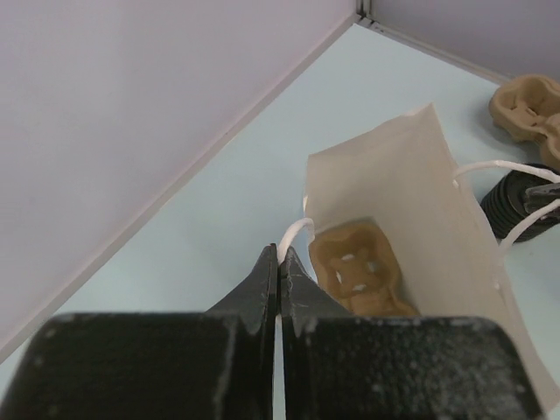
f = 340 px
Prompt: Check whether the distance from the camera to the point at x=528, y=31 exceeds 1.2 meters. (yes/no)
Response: no

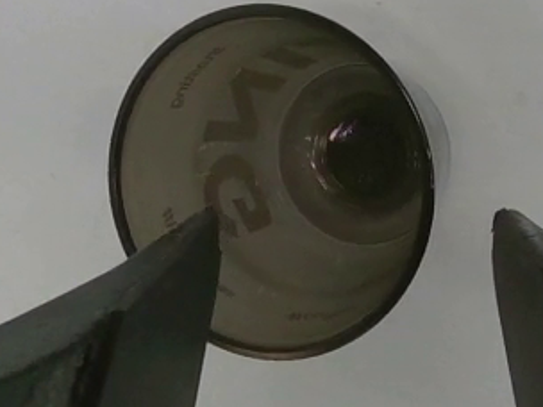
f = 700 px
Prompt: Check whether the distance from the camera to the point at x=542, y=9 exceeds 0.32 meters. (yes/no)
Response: no

